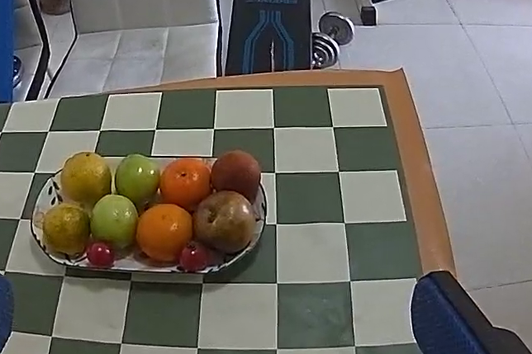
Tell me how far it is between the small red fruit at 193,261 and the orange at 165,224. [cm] 5.0 cm
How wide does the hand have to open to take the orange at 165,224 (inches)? 2.3 in
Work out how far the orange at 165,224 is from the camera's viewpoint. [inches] 20.9 in
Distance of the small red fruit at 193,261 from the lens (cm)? 51.2 cm
